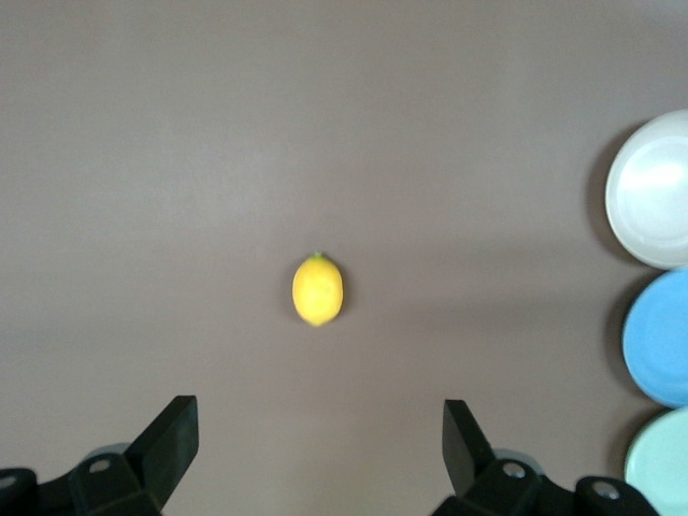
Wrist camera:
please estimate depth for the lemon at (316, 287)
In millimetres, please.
519
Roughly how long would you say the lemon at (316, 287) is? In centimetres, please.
9.5
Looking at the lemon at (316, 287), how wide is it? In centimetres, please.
6.3
